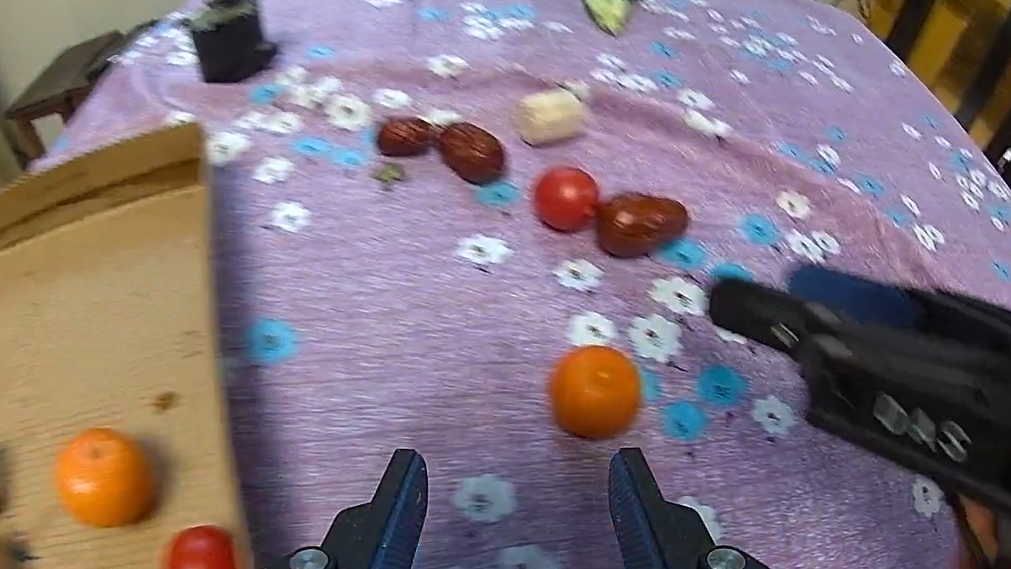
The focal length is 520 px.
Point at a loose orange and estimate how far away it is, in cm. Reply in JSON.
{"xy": [595, 392], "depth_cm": 17.3}
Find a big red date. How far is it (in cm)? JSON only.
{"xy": [641, 223], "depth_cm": 22.3}
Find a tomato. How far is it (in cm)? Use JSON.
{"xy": [202, 560], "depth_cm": 12.1}
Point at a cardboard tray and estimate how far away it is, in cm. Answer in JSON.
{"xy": [81, 316], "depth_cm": 18.1}
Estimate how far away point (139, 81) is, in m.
0.285
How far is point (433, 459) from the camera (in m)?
0.176
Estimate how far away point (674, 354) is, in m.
0.211
